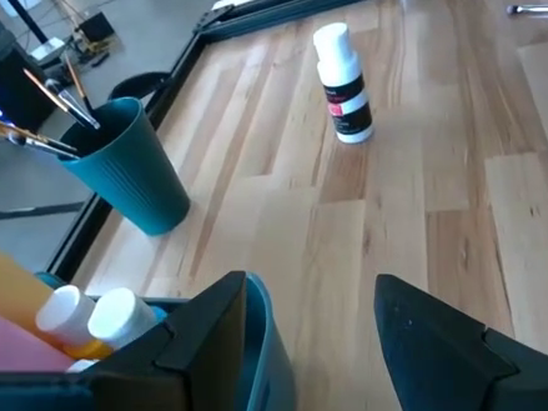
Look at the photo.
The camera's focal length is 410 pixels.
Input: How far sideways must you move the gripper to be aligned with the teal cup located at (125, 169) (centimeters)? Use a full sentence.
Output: With respect to the gripper tips, the lateral displacement of the teal cup located at (125, 169) is 13.0 cm to the left.
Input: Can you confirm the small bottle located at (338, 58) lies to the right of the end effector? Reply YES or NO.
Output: YES
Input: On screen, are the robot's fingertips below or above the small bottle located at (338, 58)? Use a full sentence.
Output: In the 2D image, the robot's fingertips are below the small bottle located at (338, 58).
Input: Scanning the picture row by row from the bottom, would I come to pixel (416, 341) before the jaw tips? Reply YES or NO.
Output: YES.
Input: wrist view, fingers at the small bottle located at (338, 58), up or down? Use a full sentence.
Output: To point straight at the small bottle located at (338, 58), the robot's hand shifts in its camera picture up.
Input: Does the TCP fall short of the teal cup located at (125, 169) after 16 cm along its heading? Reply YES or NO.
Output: YES
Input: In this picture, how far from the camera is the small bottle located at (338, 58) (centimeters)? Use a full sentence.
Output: Measured from the camera, the small bottle located at (338, 58) is 31.0 cm away.
